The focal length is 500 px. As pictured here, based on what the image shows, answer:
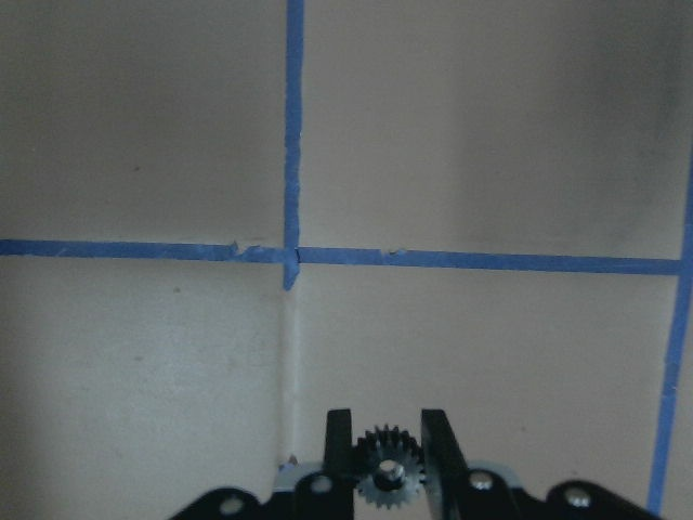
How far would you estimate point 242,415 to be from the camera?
1.072ft

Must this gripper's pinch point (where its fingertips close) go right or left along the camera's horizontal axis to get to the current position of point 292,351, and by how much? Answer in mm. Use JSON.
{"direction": "left", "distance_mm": 47}

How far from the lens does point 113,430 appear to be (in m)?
0.328

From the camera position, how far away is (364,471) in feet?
0.407

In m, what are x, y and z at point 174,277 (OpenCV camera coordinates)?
(-0.108, 0.011, 0.312)

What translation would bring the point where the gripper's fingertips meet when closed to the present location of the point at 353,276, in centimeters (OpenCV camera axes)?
(-0.9, -4.7, 15.3)

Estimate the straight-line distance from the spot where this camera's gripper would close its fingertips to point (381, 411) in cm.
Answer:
17.2

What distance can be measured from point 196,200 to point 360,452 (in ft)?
0.707

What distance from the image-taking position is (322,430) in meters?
0.329

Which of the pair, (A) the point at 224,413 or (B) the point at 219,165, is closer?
(B) the point at 219,165

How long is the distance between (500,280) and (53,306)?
0.280m

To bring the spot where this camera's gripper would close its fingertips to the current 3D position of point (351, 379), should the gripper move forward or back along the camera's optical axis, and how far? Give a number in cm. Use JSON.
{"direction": "forward", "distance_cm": 16.3}

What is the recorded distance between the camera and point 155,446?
33.0cm

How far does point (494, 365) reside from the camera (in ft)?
1.059

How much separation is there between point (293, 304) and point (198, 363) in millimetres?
72

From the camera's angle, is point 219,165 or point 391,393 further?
point 391,393

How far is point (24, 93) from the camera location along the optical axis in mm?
294

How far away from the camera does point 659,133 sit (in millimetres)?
301

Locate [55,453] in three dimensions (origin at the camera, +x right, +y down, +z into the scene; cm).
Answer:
(-19.3, 12.7, 33.0)

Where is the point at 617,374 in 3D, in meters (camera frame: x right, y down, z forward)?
(0.174, 0.074, 0.324)

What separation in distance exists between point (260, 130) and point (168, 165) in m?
0.059

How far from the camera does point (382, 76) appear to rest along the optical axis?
0.294 m

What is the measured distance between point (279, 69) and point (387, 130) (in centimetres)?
7.2

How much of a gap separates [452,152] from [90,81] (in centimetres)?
21.7

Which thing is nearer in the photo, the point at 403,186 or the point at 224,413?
the point at 403,186
